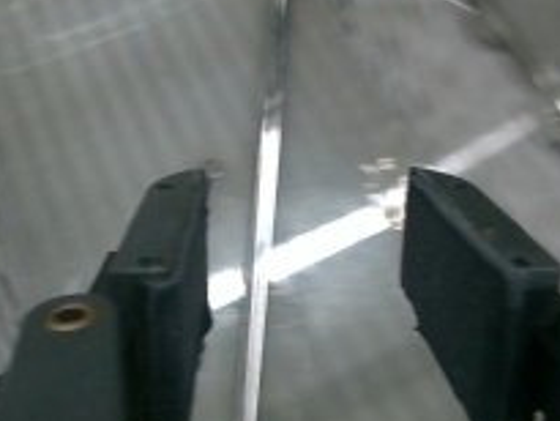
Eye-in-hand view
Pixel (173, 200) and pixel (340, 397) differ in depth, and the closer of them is pixel (173, 200).
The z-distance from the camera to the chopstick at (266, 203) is 208 mm.
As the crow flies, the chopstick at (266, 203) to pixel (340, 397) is 68 mm.
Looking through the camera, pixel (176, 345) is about 74 mm away.
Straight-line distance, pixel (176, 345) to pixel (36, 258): 143 mm.
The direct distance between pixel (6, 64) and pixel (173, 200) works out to 169 mm.
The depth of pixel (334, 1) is 237 mm.
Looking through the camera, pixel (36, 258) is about 199 mm away.
